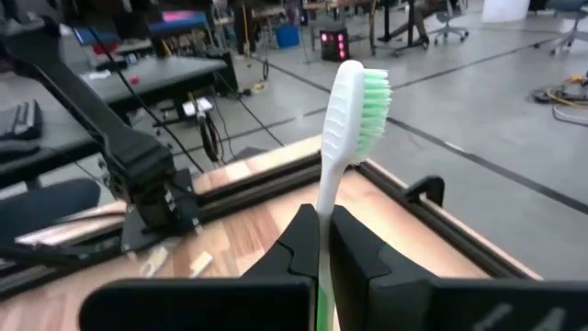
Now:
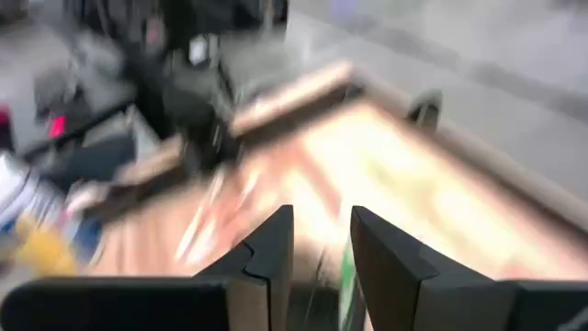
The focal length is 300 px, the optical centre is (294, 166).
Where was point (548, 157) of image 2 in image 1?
[545, 248]
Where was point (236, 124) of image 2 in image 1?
[200, 184]
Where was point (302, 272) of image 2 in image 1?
out of view
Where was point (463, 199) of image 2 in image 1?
hidden
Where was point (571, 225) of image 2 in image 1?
out of view
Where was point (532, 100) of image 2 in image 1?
[521, 186]
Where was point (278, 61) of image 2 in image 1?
[270, 124]
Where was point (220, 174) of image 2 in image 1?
[164, 247]
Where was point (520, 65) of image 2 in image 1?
[505, 150]
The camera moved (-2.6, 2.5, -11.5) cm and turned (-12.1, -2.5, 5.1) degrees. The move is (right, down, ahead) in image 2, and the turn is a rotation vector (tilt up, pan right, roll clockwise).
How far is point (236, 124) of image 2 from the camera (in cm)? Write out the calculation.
Match in image 1: (200, 184)
Lens distortion: small
With the camera's turn undone = (200, 184) rotated by (12.1, 2.5, -5.1) degrees = (213, 128)
Parallax in x = 213 - 236 = -23 px
Pixels from centre = 213 - 294 = -81 px
Depth = (focal length * move right - pixels from centre * move ahead) / parallax = (300 * (-2.6) - (-81) * (-11.5)) / (-23) = (-780 - 931.5) / (-23) = -1711.5 / (-23) = 74.4 cm
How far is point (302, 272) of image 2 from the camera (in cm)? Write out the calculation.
Match in image 1: out of view, so can't triangulate
Depth ≈ 42.2 cm
